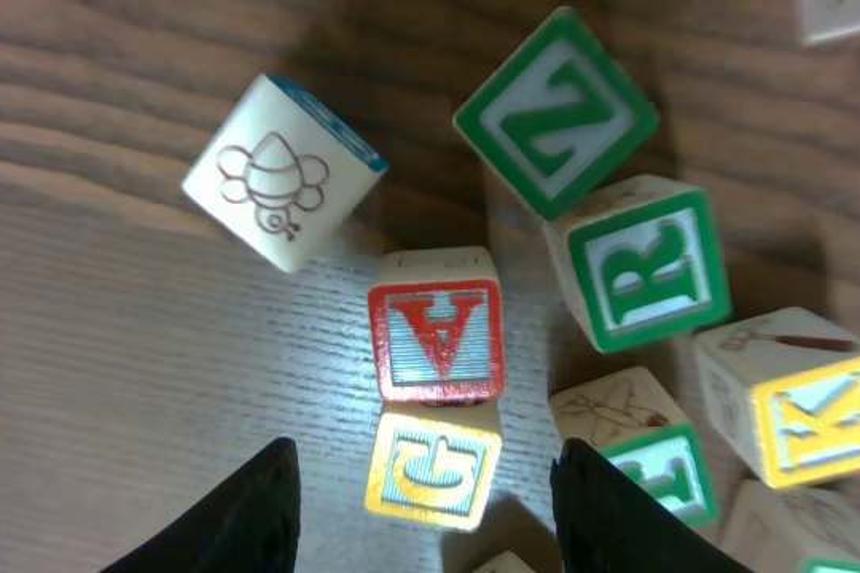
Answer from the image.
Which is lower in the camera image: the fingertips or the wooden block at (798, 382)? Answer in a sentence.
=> The fingertips are lower in the camera image.
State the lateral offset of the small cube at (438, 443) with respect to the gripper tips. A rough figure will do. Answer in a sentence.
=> Centering the tool tip on the small cube at (438, 443) calls for a sideways translation of 5 mm to the right.
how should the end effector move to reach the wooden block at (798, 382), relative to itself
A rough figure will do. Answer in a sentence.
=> Your fingertips get to the wooden block at (798, 382) if you move the hand 85 mm to the right, 2 mm up and 23 mm forward.
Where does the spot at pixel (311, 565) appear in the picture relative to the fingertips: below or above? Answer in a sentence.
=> The spot at pixel (311, 565) appears below the fingertips in the picture.
